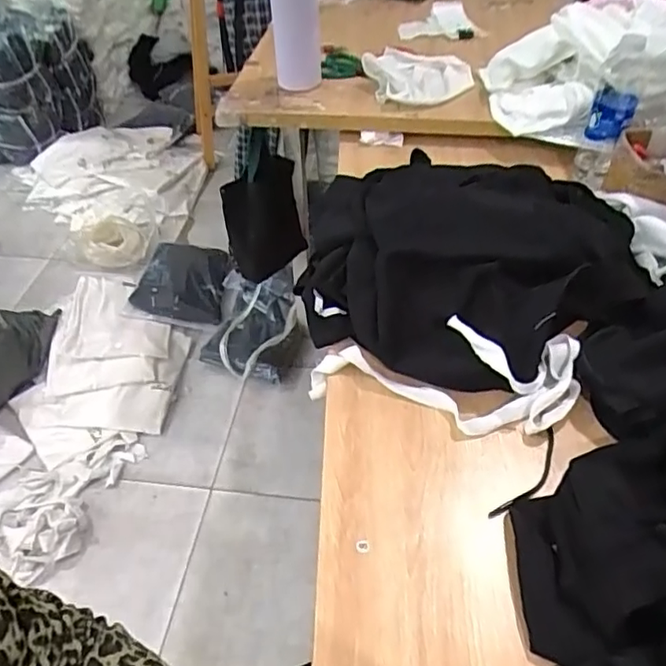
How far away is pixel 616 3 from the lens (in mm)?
1007

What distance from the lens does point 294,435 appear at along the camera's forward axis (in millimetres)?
1498

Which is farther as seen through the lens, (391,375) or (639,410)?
(391,375)

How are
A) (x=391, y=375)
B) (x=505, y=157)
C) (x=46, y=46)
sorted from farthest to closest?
(x=46, y=46) > (x=505, y=157) > (x=391, y=375)

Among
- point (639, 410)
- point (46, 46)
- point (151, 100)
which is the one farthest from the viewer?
point (151, 100)

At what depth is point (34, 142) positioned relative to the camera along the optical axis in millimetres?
2198

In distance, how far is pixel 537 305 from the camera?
641 millimetres

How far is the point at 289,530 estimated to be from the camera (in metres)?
1.321

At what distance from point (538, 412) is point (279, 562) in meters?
0.830

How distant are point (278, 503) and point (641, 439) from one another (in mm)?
949

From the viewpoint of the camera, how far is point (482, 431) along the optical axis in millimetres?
616

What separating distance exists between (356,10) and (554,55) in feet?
2.537

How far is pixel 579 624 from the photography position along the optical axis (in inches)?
18.23

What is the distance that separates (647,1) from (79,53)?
6.185 ft

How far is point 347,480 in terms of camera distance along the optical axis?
57.3cm

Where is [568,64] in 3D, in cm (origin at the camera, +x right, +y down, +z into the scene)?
(40.3, -45.8, 103.5)

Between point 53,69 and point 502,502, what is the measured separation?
2.158 m

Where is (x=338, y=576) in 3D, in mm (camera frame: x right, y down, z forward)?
(4, 206, 511)

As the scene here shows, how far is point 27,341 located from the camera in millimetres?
1583

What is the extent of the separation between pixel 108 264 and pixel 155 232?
12.25 inches

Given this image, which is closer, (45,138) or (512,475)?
(512,475)

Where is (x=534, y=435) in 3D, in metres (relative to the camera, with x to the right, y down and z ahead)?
(0.204, 0.104, 0.612)

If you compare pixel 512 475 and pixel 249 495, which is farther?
pixel 249 495
